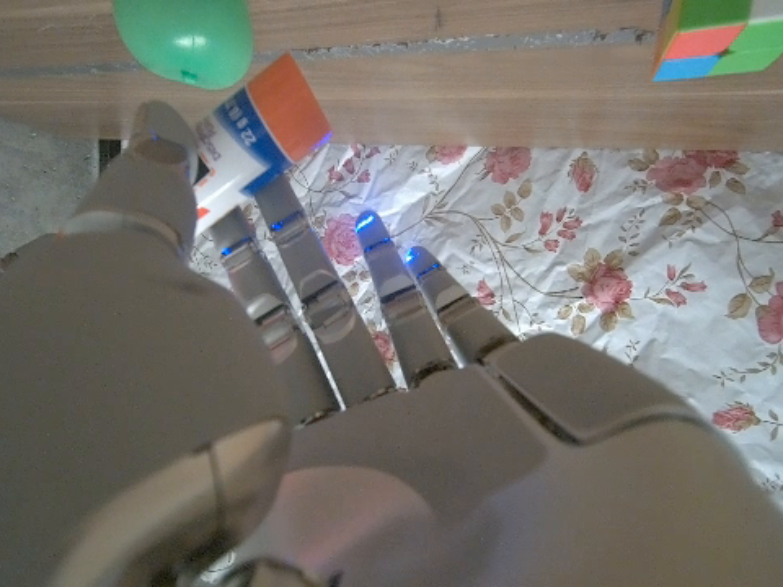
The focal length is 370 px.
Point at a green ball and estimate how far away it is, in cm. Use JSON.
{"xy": [185, 35], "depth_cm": 18.3}
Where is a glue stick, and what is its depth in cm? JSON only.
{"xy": [247, 145], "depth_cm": 12.1}
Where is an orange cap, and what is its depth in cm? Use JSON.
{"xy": [279, 88], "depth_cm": 12.0}
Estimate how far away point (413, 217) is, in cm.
57.4
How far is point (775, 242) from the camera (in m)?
0.43
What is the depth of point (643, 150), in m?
0.47
